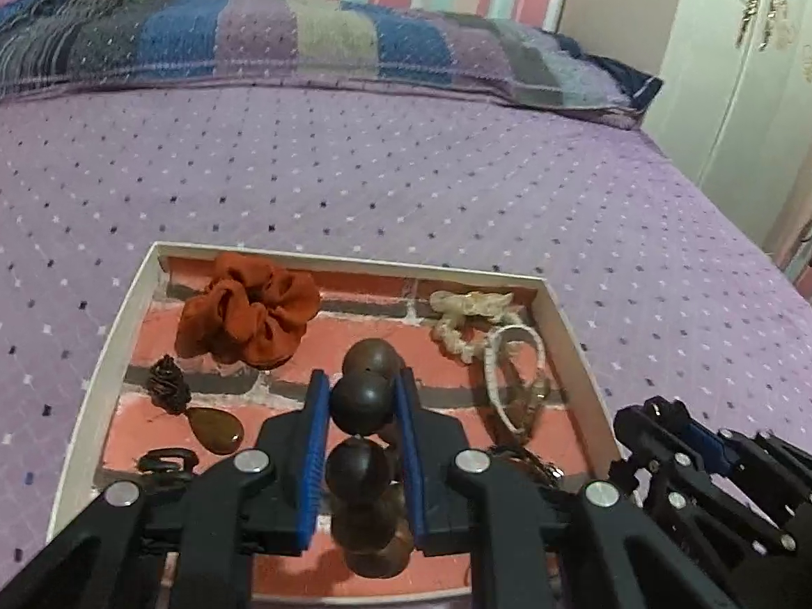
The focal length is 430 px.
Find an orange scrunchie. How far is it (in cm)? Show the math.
Position in the image: (255, 309)
Edges: (188, 300), (306, 324)
Size in pixels = sqrt((306 - 188)^2 + (324 - 300)^2) = 120 px
True size ≈ 8.0 cm
Distance = focal length * true size / size in pixels = 430 * 8.0 / 120 = 28.7 cm
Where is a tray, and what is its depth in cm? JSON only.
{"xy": [367, 296], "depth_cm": 35.0}
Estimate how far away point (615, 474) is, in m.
0.153
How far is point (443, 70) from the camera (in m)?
0.836
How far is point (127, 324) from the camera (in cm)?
26.0
